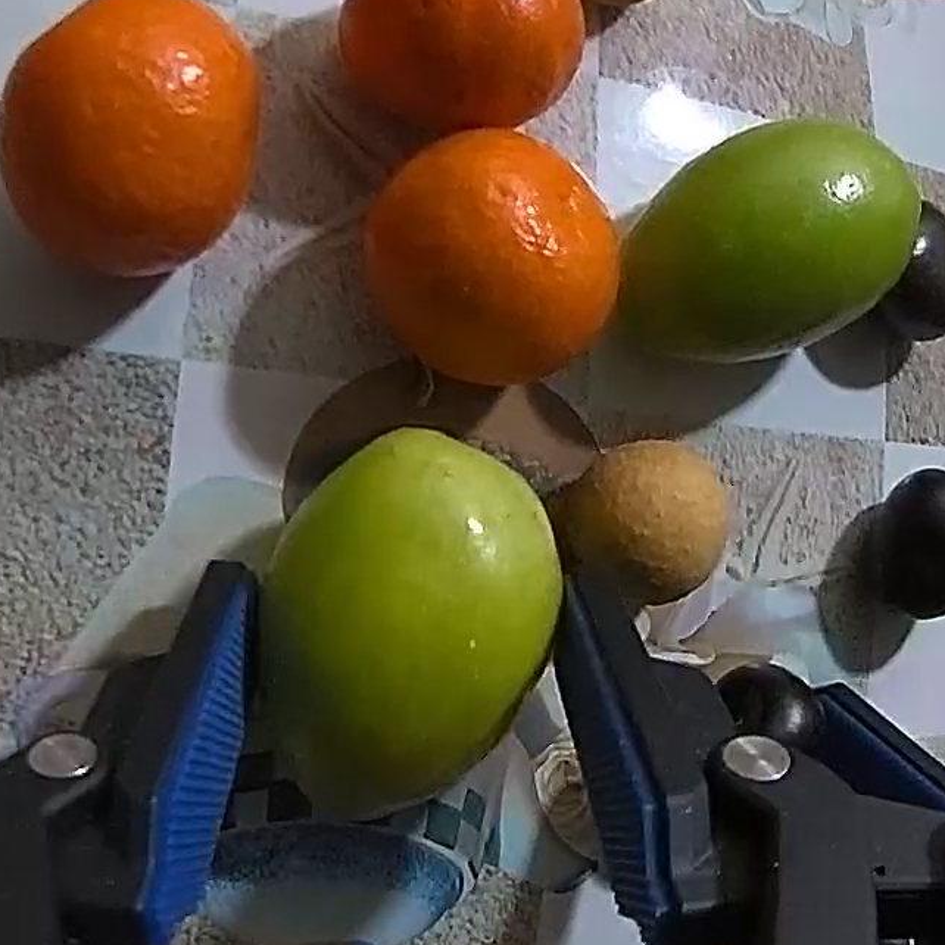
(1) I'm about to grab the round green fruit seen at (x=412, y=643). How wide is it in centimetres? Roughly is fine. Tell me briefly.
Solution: The round green fruit seen at (x=412, y=643) measures 4 centimetres across.
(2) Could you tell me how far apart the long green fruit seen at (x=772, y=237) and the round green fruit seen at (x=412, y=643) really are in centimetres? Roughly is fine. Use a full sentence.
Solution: In the real scene, the long green fruit seen at (x=772, y=237) and the round green fruit seen at (x=412, y=643) are separated by 8 centimetres, point to point.
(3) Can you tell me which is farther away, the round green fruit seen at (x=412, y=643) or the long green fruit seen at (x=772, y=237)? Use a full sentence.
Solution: Between the round green fruit seen at (x=412, y=643) and the long green fruit seen at (x=772, y=237), the object deeper in the scene is the long green fruit.
